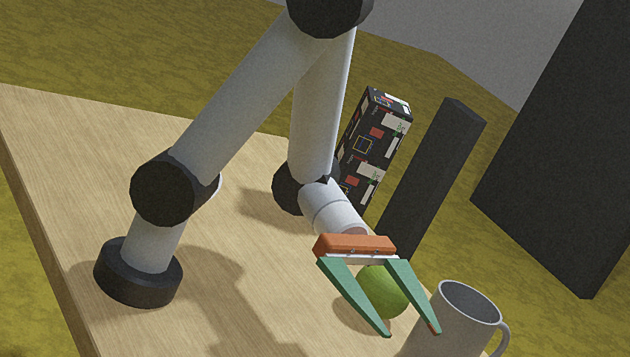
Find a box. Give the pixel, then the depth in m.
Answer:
[371, 145], 1.193 m

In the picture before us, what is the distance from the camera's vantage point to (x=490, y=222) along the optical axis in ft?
12.419

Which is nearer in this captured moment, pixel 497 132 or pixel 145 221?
pixel 145 221

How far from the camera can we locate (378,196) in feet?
11.314

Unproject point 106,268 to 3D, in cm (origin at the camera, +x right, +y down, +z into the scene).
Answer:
(-21.3, 9.2, 84.7)

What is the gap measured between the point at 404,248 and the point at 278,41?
174.7 centimetres

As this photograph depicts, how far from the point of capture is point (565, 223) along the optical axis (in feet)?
11.515

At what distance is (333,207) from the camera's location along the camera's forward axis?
934 mm

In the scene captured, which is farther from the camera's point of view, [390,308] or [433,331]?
[390,308]

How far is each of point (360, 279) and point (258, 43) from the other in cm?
38.4

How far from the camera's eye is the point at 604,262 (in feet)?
10.985

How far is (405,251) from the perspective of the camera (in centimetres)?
245.2

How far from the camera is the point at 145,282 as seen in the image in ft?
2.767

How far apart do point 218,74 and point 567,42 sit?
1608 millimetres

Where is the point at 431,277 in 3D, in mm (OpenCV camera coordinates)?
(416, 353, 2962)

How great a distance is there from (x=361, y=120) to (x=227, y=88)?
0.420 metres

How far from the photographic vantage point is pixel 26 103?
1.173 m

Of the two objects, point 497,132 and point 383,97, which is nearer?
point 383,97
